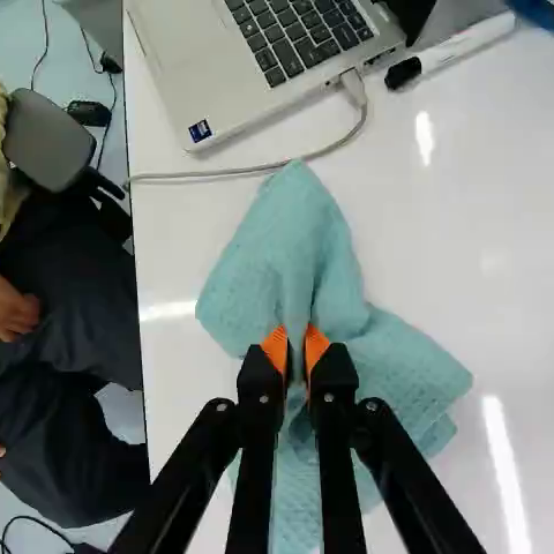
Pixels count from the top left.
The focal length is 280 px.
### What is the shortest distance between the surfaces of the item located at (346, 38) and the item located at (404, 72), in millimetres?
about 38 millimeters

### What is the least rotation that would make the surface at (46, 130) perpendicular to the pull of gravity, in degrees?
about 1 degree

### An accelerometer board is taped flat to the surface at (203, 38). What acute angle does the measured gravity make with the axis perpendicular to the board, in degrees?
about 1 degree

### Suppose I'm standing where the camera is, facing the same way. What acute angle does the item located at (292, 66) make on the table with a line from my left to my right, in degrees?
about 68 degrees

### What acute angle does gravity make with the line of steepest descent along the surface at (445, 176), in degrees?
about 90 degrees

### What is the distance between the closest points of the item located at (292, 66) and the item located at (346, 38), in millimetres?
about 37 millimeters

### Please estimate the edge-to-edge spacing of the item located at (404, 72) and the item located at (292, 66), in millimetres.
about 71 millimeters

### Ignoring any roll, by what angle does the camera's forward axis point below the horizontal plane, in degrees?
about 75 degrees

